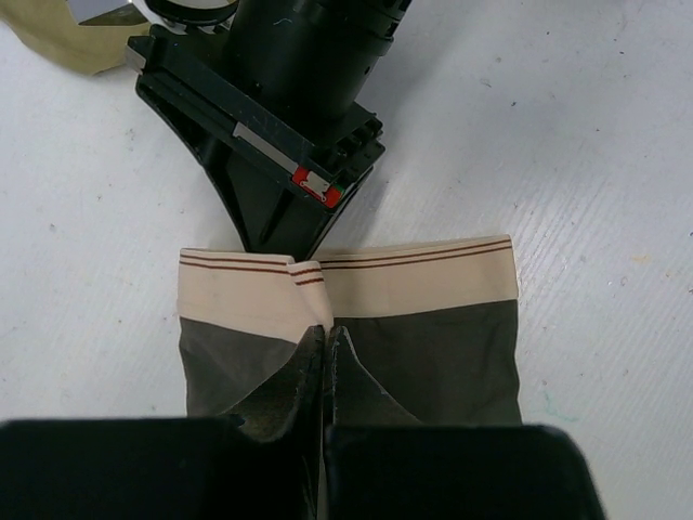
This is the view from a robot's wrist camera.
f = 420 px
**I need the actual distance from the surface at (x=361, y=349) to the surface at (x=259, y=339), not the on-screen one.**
5.6 cm.

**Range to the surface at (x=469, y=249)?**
23.5 cm.

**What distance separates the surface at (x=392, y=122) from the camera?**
24.3 cm.

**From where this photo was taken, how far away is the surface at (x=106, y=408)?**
25.0 cm.

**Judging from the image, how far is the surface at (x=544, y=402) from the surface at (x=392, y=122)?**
17.9 cm.

